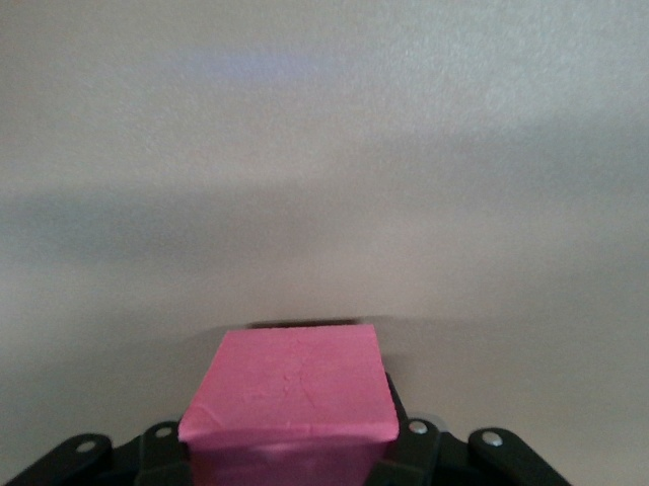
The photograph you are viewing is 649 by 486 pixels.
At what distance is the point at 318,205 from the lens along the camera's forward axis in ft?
0.515

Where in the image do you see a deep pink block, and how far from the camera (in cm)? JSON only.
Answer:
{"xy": [289, 391], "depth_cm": 11.8}

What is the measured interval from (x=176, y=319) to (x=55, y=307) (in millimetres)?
54

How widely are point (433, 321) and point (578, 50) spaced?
0.384 ft

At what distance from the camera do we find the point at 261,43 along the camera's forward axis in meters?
0.142

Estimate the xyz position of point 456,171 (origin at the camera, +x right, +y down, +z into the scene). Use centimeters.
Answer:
(5.1, -2.9, 15.3)

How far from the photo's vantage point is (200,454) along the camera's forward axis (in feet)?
0.345

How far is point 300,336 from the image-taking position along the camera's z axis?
14.9 centimetres

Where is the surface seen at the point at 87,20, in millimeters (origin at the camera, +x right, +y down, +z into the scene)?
(-86, -81, 140)

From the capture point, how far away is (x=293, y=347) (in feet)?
0.468

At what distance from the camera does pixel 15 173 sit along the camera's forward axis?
0.155 metres

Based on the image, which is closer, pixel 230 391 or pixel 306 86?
pixel 230 391

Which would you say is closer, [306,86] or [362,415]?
[362,415]

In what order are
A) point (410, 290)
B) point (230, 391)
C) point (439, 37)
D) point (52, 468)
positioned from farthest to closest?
point (410, 290)
point (439, 37)
point (230, 391)
point (52, 468)

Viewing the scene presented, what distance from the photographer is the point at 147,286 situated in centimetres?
16.7

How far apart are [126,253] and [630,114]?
0.206 metres

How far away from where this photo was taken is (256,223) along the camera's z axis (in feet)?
0.523

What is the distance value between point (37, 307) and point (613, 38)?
0.253 m
